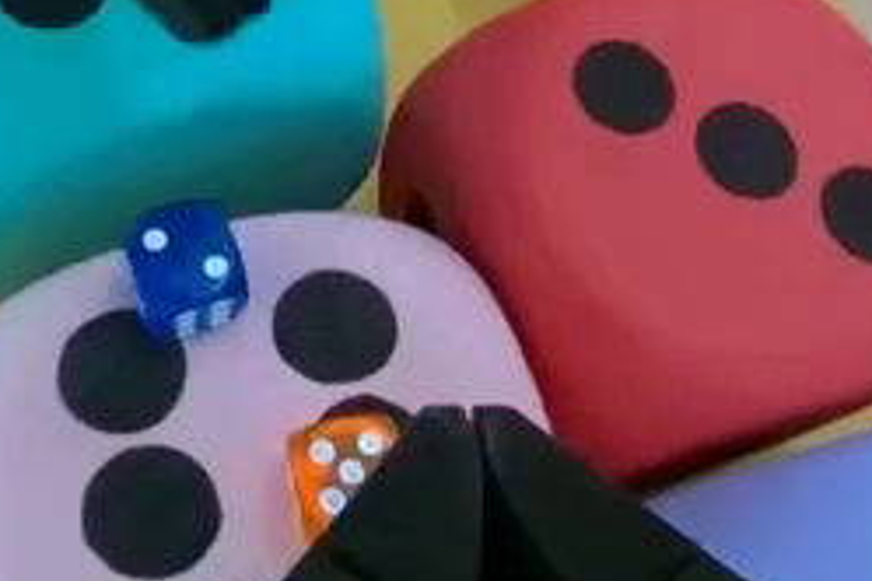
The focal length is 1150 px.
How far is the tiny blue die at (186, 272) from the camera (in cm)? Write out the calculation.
Real size ≈ 1.8 cm
Edge pixels: (170, 204), (202, 333)
Size in pixels = sqrt((202 - 170)^2 + (333 - 204)^2) = 133 px
Distance = focal length * real size / size in pixels = 1150 * 1.8 / 133 = 15.6 cm
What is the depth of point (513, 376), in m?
0.162
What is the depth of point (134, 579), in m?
0.143
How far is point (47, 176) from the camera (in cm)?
17.0
